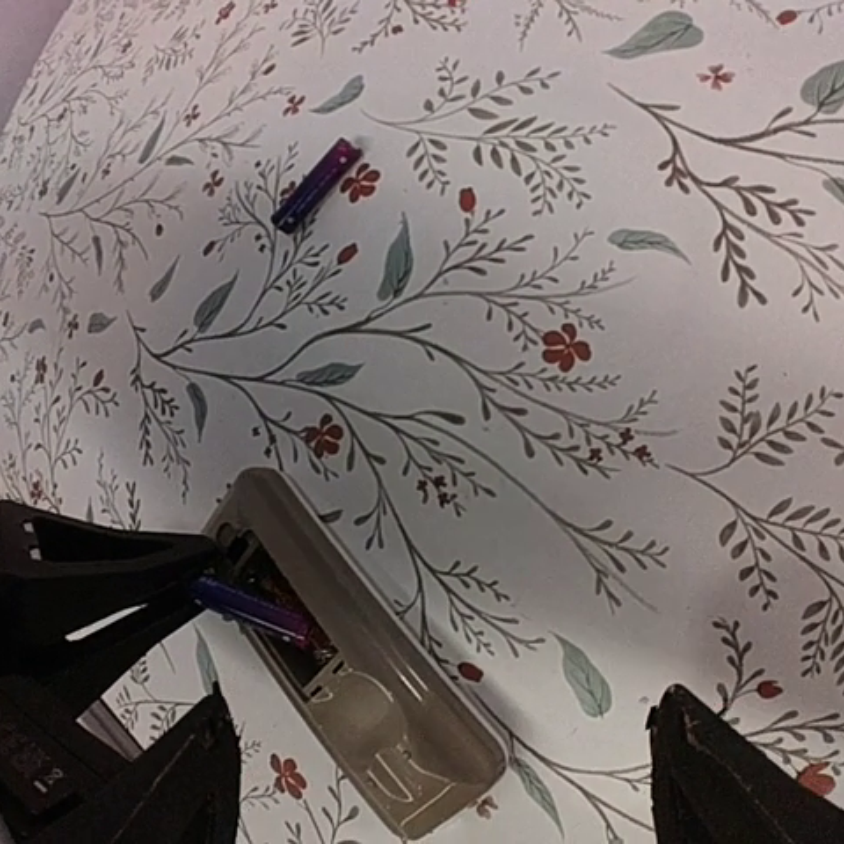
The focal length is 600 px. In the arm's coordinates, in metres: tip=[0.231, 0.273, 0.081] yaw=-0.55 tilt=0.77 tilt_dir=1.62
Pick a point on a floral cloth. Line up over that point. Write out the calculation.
Floral cloth: at (621, 359)
Going straight down, the gripper lands at: (568, 642)
Offset right in the picture ≈ 0.019 m
Offset up in the picture ≈ 0.078 m
Picture right, in the arm's axes = (cos(yaw), sin(yaw)) = (cos(-0.55), sin(-0.55)) = (0.853, -0.523)
Picture up, in the arm's axes = (-sin(yaw), cos(yaw)) = (0.523, 0.853)
Move = offset right · picture right + offset up · picture up = 0.019 · (0.853, -0.523) + 0.078 · (0.523, 0.853) = (0.057, 0.057) m
Target = tip + move = (0.231, 0.273) + (0.057, 0.057) = (0.288, 0.330) m
Length of the move = √(0.057² + 0.057²) = 0.081 m
Lined up before the move (within 0.02 m)? 0.081 ≥ 0.02, so no
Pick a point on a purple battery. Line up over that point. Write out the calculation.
Purple battery: at (345, 153)
Going straight down, the gripper lands at: (568, 642)
Offset right in the picture ≈ -0.070 m
Offset up in the picture ≈ 0.171 m
Picture right, in the arm's axes = (cos(yaw), sin(yaw)) = (cos(-0.55), sin(-0.55)) = (0.853, -0.523)
Picture up, in the arm's axes = (-sin(yaw), cos(yaw)) = (0.523, 0.853)
Move = offset right · picture right + offset up · picture up = -0.070 · (0.853, -0.523) + 0.171 · (0.523, 0.853) = (0.030, 0.182) m
Target = tip + move = (0.231, 0.273) + (0.030, 0.182) = (0.261, 0.455) m
Length of the move = √(0.030² + 0.182²) = 0.184 m
Lined up before the move (within 0.02 m)? 0.184 ≥ 0.02, so no
